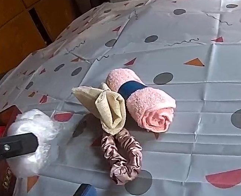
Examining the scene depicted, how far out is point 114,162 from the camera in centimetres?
24.0

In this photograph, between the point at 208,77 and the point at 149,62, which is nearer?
the point at 208,77

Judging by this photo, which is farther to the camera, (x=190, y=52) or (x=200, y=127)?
(x=190, y=52)

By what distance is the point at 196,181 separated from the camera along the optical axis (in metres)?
0.196

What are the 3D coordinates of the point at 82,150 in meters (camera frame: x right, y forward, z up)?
(-0.051, 0.293, -0.066)

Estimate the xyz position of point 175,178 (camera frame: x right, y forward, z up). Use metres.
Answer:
(0.052, 0.208, -0.078)

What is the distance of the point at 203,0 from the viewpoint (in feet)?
1.801

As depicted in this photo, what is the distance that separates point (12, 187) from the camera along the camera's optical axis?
0.295m

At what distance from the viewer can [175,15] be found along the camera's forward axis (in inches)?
20.53

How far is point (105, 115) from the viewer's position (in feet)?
0.862

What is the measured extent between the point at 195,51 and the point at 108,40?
0.251 m

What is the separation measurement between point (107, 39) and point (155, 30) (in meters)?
0.127

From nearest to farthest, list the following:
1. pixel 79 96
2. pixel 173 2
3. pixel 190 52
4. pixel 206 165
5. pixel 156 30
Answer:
pixel 206 165, pixel 79 96, pixel 190 52, pixel 156 30, pixel 173 2

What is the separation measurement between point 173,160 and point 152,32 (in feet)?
1.166

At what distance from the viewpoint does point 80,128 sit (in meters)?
0.330

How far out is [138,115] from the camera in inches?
9.97

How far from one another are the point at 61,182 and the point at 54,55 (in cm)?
47.1

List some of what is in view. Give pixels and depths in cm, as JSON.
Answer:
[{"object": "tied beige cloth", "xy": [109, 106], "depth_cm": 26.8}, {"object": "rolled pink towel", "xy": [146, 102], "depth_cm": 25.5}, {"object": "satin scrunchie", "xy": [126, 158], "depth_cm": 24.2}]
